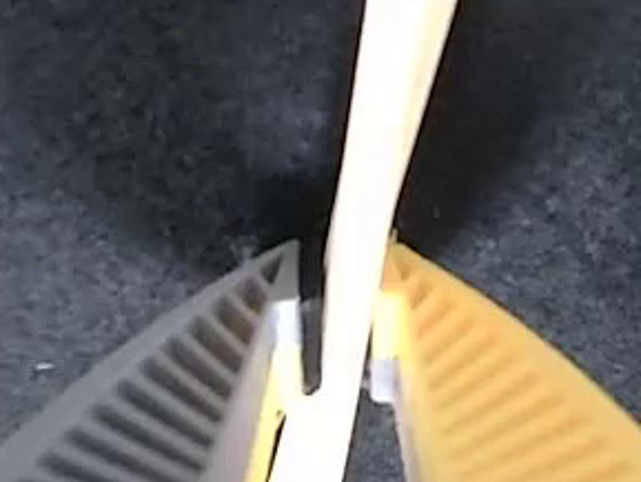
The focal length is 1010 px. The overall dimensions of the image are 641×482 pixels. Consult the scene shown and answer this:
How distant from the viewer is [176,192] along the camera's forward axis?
0.377 feet

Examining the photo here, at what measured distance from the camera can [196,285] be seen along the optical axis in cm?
12.4

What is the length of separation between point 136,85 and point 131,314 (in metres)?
0.032

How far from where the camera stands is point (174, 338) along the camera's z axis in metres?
0.107

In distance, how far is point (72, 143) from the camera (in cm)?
11.0

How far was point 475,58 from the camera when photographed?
0.108 m

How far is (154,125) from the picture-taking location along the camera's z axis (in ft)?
0.358

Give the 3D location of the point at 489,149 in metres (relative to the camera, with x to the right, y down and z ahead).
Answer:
(0.020, -0.010, 0.116)

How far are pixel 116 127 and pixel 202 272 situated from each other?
0.073 feet

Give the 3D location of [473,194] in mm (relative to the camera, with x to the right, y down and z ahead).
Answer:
(18, -5, 120)

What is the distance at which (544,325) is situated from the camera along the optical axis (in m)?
0.134

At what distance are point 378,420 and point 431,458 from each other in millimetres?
42

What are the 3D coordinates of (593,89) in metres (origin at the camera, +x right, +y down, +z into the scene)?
(0.031, -0.017, 0.112)

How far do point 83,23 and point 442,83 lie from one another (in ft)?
0.126

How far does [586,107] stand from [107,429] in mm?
62

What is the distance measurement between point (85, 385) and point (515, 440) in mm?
41

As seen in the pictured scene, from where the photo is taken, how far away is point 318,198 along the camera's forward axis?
117 mm

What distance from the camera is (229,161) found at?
11.3 centimetres
